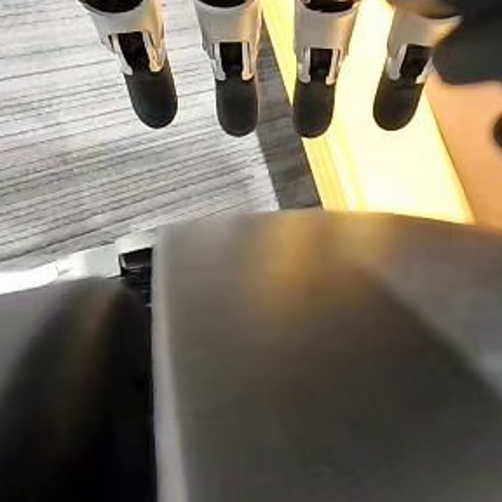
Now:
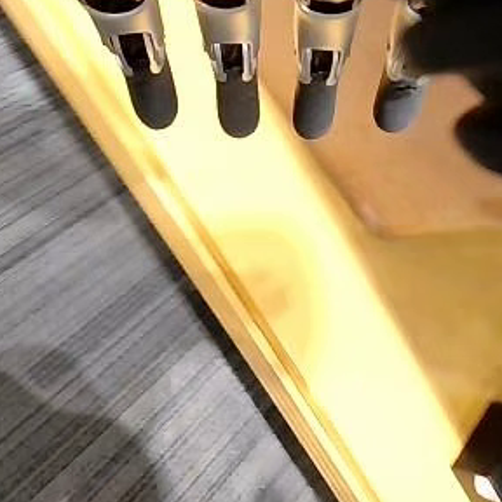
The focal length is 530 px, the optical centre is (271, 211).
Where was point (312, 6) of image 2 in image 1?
on the gripper
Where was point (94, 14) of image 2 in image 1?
on the gripper
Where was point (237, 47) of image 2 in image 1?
on the gripper
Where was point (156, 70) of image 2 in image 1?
on the gripper
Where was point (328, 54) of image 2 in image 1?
on the gripper
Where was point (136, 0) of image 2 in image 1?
on the gripper
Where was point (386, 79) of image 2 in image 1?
on the gripper
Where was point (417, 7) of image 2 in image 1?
on the gripper
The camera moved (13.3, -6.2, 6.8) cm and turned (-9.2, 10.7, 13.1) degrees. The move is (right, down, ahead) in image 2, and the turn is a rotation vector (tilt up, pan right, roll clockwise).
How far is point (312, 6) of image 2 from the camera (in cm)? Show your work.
Match in image 1: it moves with the camera, so can't triangulate
Depth by eye ≈ 12.8 cm
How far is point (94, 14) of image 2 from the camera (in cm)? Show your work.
Match in image 1: it moves with the camera, so can't triangulate
Depth by eye ≈ 11.7 cm
